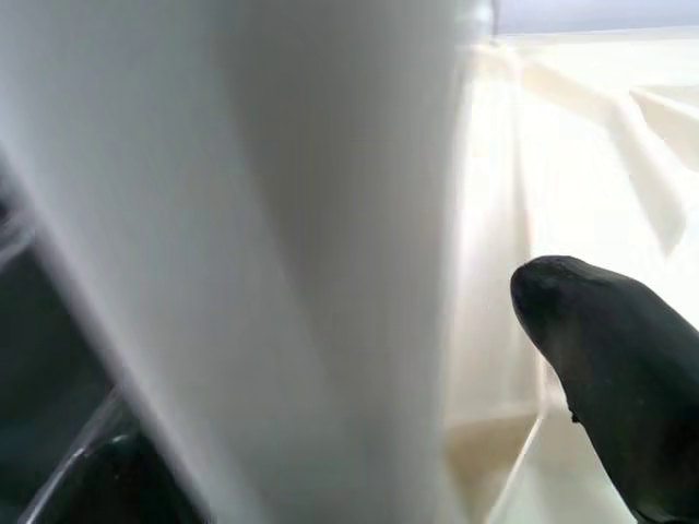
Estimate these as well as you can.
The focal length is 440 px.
### Is the separation between point <127, 453> and the camera under 0.04m?
A. No
B. Yes
A

### In terms of distance from the camera, does point <89, 483> exceed point <530, 282>?
A. Yes
B. No
B

### Which is nearer to the camera, would you say: point <95, 461> or point <538, 277>?
A. point <538, 277>
B. point <95, 461>
B

### How far does the camera sit from point <612, 476>?
A. 0.070m
B. 0.037m
C. 0.132m
A

### Camera distance of point <572, 396>?
A. 0.076m
B. 0.116m
C. 0.274m
D. 0.179m
A

### How much is the distance from point <530, 282> to point <572, 396>? Give it in meters.
0.023m.

### need distance point <127, 453> to point <612, 476>
A. 0.075m
B. 0.039m
C. 0.144m
D. 0.020m
A

